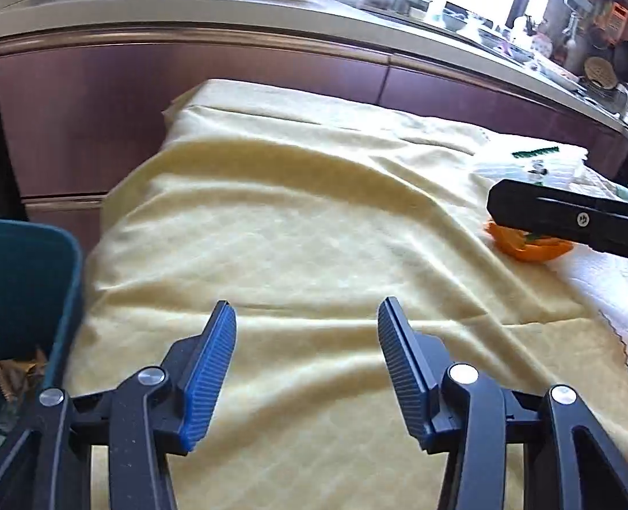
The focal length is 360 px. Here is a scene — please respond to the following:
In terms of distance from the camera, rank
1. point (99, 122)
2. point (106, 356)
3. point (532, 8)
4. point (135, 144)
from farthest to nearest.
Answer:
point (532, 8), point (135, 144), point (99, 122), point (106, 356)

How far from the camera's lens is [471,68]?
641 millimetres

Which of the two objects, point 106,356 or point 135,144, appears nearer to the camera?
point 106,356

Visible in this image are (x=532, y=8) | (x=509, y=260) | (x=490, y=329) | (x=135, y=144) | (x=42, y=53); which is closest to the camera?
(x=490, y=329)

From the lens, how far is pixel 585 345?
20.1 cm

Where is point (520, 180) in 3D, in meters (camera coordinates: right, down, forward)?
(0.170, -0.057, 0.250)

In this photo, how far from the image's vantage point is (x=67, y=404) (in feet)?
0.210

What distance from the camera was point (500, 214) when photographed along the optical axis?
0.429 feet

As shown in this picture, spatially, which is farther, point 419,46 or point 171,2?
point 419,46

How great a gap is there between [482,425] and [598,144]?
1618 millimetres

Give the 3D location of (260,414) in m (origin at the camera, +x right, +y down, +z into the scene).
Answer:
(-0.021, 0.064, 0.130)

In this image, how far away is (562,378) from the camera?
0.176 meters

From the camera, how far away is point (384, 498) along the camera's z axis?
11.7 centimetres

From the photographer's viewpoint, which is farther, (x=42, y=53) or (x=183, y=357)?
(x=42, y=53)

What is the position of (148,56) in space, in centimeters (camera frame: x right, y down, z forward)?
(-25.4, -29.7, 43.4)

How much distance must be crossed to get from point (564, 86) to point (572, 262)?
3.876ft

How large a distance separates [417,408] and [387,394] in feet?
0.263

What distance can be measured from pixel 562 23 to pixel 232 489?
2.027m

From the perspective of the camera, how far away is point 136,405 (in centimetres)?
6.6

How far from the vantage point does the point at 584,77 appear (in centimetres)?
134.6

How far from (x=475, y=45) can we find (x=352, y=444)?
53.97 inches

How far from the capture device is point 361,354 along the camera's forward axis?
0.163 m

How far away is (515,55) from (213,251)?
140.3 centimetres
